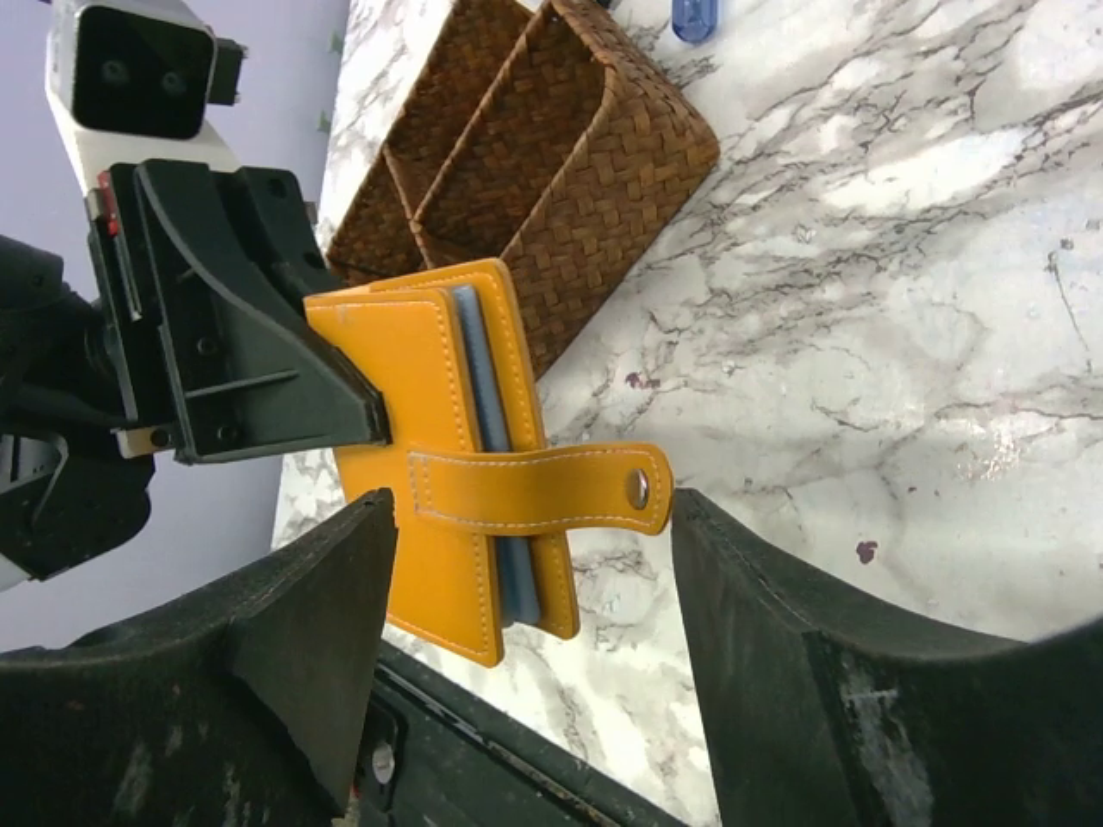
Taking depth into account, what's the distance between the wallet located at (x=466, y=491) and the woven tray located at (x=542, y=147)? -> 300 millimetres
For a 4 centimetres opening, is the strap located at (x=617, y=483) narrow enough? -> Yep
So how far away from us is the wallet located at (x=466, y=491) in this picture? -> 171 millimetres
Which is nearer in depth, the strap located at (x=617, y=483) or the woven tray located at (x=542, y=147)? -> The strap
